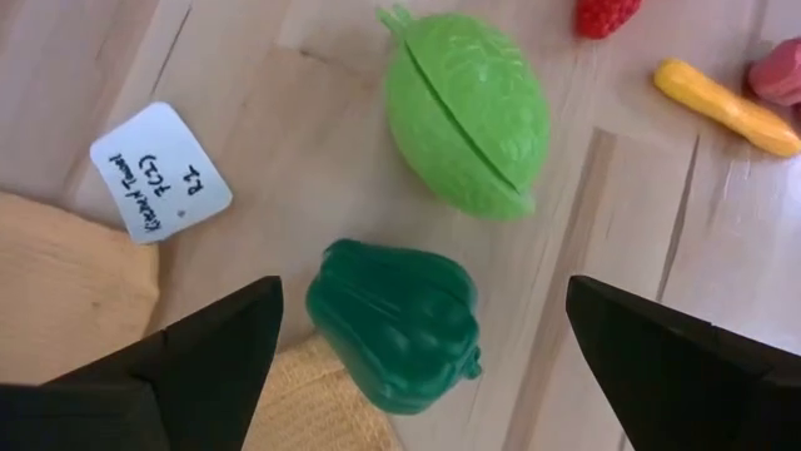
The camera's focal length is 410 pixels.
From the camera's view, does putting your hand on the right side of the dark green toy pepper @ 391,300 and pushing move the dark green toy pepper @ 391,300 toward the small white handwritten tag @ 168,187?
yes
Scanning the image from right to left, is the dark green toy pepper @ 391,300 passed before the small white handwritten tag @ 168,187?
yes
